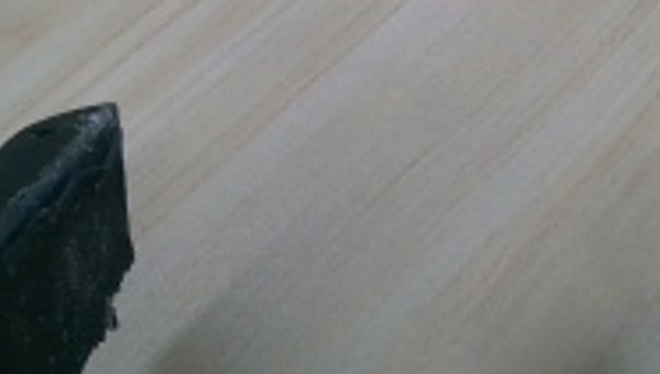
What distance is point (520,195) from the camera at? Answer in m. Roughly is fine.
Depth: 0.14 meters.
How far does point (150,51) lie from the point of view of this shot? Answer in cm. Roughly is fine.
Estimated at 15 centimeters.
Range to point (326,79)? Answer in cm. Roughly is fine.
Approximately 15 centimeters.
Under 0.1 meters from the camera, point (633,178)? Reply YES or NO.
NO
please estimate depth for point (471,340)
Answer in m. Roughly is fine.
It's about 0.12 meters away.
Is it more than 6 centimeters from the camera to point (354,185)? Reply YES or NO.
YES
